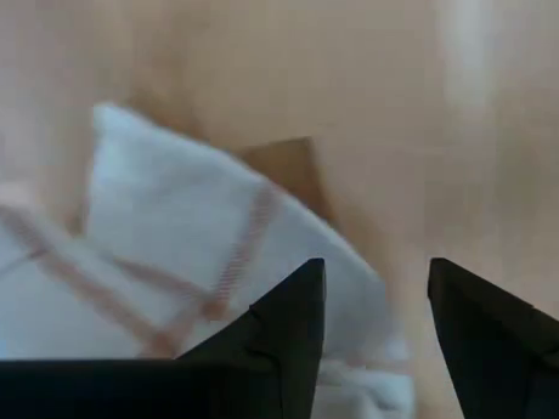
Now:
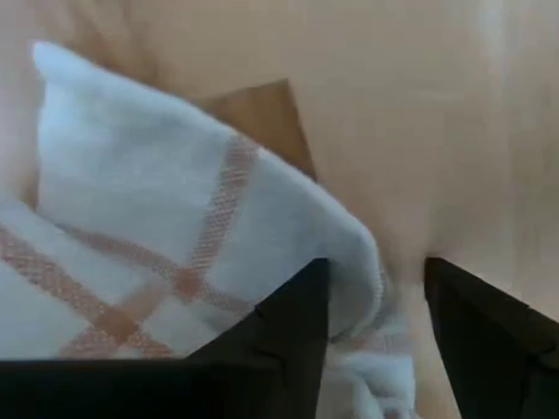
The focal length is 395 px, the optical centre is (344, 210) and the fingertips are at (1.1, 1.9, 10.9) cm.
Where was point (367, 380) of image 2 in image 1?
[371, 394]
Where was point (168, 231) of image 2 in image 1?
[198, 261]
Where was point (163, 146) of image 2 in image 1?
[198, 189]
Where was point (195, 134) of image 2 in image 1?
[226, 179]
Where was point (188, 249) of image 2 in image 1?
[214, 277]
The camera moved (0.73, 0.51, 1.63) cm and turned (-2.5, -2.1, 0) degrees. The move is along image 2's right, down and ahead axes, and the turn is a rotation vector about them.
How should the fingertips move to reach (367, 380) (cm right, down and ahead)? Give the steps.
Same point in image 1: (371, 394)
Lens distortion: small
Corrected for the turn = (371, 394) rotated by (2.5, 2.1, 0) degrees = (385, 374)
Parallax in x = 385 − 367 = 18 px
Pixels from centre = 385 − 344 = 41 px
Depth = (focal length × move right − pixels from centre × move ahead) / parallax = (395 × 0.73 − 41 × 1.63) / 18 = (288.35 − 66.83) / 18 = 221.52 / 18 = 12.3 cm
Right of the camera = (x − centre x) × depth / focal length = (367 − 344) × 12.3 / 395 = 0.7 cm
Down from the camera = (y − centre y) × depth / focal length = (380 − 210) × 12.3 / 395 = 5.3 cm
Offset = (right, down, depth) − fingertips = (0.7, 5.3, 12.3) − (1.1, 1.9, 10.9) = (-0.4, 3.4, 1.4) cm
Is that point where the fingertips would close? no
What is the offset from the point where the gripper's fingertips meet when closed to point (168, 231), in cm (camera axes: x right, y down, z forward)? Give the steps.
Same point in image 1: (198, 261)
Lens distortion: small
Corrected for the turn = (198, 261) rotated by (2.5, 2.1, 0) degrees = (215, 243)
Parallax in x = 215 − 168 = 47 px
Pixels from centre = 215 − 344 = -129 px
Depth = (focal length × move right − pixels from centre × move ahead) / parallax = (395 × 0.73 − (-129) × 1.63) / 47 = (288.35 − (-210.27)) / 47 = 498.62 / 47 = 10.6 cm
Right of the camera = (x − centre x) × depth / focal length = (168 − 344) × 10.6 / 395 = -4.7 cm
Down from the camera = (y − centre y) × depth / focal length = (231 − 210) × 10.6 / 395 = 0.6 cm
Offset = (right, down, depth) − fingertips = (-4.7, 0.6, 10.6) − (1.1, 1.9, 10.9) = (-5.8, -1.3, -0.3) cm
Is that point where the fingertips would close? no
